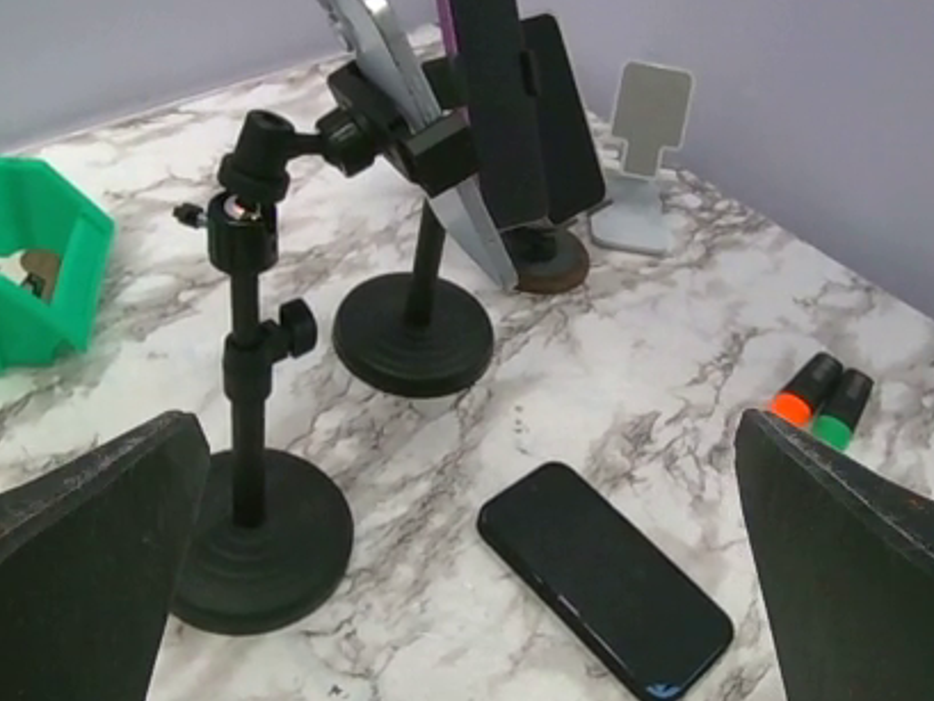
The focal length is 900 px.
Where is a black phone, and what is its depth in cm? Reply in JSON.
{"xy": [635, 610], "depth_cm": 49.5}
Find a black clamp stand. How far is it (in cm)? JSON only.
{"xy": [414, 332], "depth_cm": 61.4}
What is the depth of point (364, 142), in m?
0.335
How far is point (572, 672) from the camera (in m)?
0.475
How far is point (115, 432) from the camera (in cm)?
52.6
